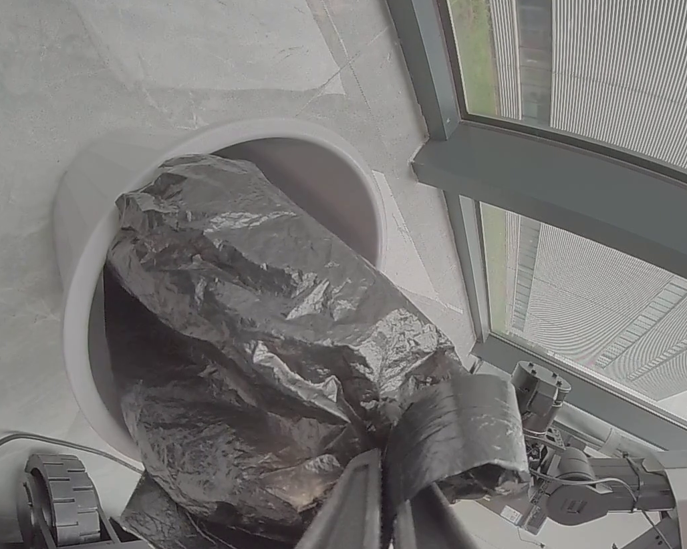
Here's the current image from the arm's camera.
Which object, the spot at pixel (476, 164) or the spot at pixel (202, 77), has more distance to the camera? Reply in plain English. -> The spot at pixel (476, 164), by depth.
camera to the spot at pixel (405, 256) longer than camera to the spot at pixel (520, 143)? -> Yes.
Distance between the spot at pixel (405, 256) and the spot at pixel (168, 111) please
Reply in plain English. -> Best guess: 62.1 centimeters.
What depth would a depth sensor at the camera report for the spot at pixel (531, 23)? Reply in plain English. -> About 42.3 centimeters from the camera.
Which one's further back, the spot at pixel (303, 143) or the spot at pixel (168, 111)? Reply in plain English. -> The spot at pixel (168, 111) is more distant.
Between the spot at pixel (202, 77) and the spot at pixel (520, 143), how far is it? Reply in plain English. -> Around 56.3 centimeters.
